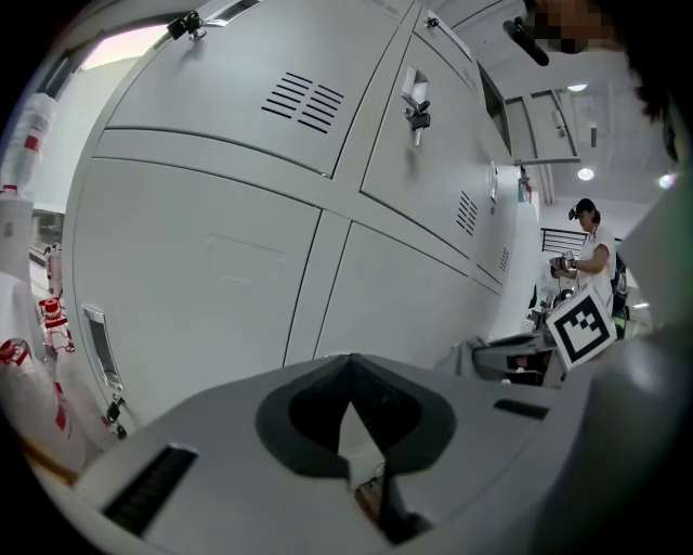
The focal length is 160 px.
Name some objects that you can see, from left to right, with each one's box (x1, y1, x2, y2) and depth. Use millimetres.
grey metal locker: [316, 223, 499, 367]; 193 mm
grey metal locker: [362, 36, 491, 258]; 199 mm

